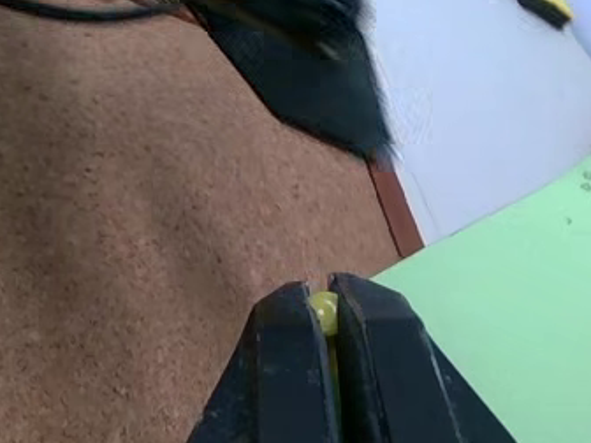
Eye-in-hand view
What depth does the camera see the spot at pixel (72, 438) at?
=> 174 mm.
What depth does the camera see the spot at pixel (187, 118) at?
=> 282 mm.
What depth does the camera see the spot at pixel (148, 180) at?
=> 247 mm.
What depth does the camera see the spot at pixel (419, 384) at?
=> 72 mm.
What depth does the camera see the spot at pixel (27, 90) at?
=> 236 mm.
What depth does the camera see the spot at pixel (43, 101) at?
=> 237 mm.
